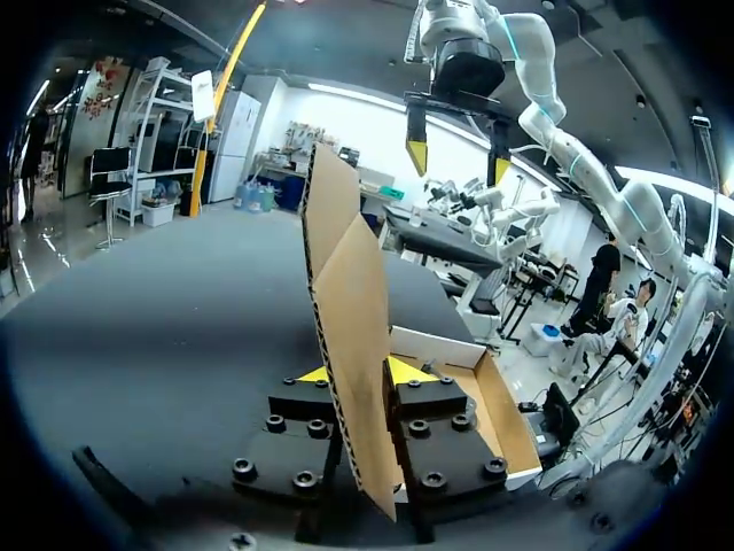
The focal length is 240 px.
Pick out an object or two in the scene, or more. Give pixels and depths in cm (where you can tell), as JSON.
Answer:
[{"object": "tray", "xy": [492, 395], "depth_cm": 23.4}, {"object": "lid", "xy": [343, 277]}]

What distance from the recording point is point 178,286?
0.849ft

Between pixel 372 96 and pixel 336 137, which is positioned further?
pixel 336 137

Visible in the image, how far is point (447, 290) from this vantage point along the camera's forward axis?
2.06 metres

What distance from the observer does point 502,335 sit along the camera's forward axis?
1994 mm

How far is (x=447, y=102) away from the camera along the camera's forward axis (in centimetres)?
21.8

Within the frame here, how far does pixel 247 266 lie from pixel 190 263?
102 mm

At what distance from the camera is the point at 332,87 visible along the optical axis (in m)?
3.69

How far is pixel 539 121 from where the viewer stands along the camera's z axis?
0.42 m

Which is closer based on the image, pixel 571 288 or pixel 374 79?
pixel 374 79

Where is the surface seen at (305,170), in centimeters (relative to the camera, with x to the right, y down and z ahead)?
(-116.2, -182.1, 407.8)

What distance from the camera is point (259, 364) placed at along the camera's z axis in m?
0.21

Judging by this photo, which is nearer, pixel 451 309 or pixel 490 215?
pixel 451 309

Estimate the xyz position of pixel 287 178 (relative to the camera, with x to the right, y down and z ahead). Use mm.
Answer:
(-1518, -1697, 4102)

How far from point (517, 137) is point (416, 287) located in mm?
5176

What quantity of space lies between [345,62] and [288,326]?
16.481 feet

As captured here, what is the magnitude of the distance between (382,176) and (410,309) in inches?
178.99

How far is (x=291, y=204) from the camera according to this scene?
422.7cm
